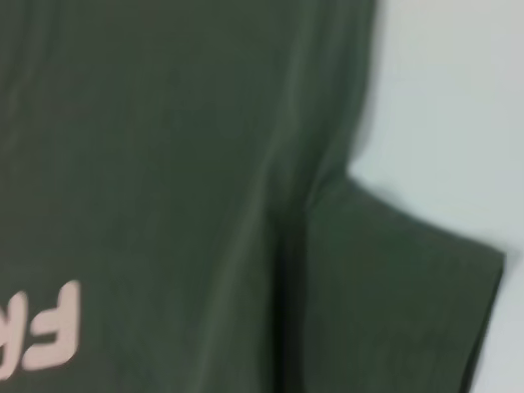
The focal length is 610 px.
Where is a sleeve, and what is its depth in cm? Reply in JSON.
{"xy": [384, 341], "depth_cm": 27.8}
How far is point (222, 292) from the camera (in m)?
0.291
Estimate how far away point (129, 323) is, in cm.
33.0
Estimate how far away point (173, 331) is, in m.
0.319
